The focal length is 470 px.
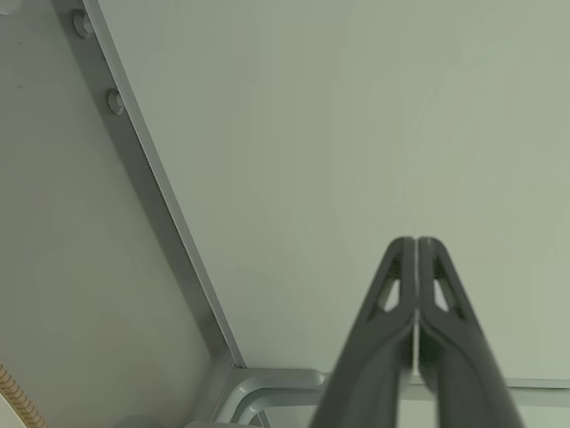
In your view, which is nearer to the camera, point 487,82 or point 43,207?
point 487,82

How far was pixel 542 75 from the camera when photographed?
1.581 ft

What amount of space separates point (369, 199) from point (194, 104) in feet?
0.875

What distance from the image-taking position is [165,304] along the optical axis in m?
0.880

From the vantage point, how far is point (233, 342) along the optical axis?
3.085 feet

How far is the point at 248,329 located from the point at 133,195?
31.3 cm

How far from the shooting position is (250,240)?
30.52 inches

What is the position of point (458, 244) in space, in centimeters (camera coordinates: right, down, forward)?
(25.8, 4.4, 65.1)

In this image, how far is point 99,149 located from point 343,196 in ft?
1.173

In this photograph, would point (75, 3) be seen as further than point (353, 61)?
Yes

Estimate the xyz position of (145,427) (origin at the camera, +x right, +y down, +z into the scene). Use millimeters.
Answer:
(-223, 350, 819)

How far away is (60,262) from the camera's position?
0.676m

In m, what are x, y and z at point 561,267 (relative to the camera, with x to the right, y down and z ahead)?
(0.408, 0.079, 0.613)

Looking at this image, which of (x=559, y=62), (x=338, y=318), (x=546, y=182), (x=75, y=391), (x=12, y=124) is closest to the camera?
(x=559, y=62)

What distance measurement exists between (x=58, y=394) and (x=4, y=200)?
255mm

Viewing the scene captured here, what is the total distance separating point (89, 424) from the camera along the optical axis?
2.329ft

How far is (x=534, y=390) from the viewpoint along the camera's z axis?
29.73 inches

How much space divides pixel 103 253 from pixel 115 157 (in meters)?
0.145

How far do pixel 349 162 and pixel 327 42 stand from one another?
0.525 ft

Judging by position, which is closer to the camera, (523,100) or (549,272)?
(523,100)

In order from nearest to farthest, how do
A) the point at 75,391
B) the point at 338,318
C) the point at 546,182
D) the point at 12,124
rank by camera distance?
1. the point at 546,182
2. the point at 12,124
3. the point at 75,391
4. the point at 338,318

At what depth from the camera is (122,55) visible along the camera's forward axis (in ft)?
2.152

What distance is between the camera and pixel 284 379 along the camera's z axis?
94.8cm
